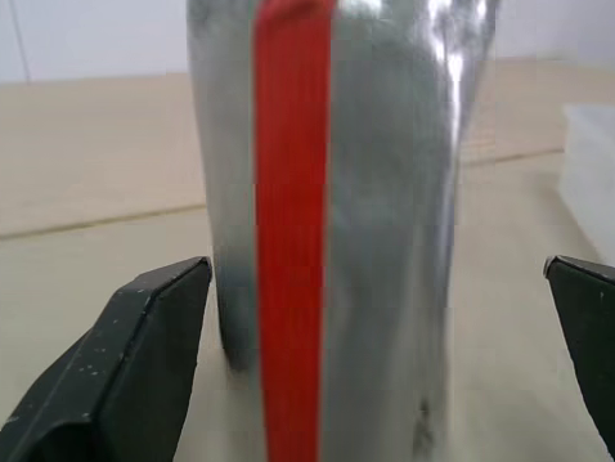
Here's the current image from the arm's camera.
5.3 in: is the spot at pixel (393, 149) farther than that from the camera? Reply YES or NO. NO
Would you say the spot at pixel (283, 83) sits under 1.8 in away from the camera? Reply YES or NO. NO
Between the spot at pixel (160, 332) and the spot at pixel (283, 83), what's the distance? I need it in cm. The distance is about 3.9 cm.
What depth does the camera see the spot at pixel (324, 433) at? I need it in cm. Approximately 7.9 cm.
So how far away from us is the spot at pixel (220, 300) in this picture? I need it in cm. The camera is 8.6 cm from the spot at pixel (220, 300).
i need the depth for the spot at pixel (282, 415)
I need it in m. That's 0.080 m.
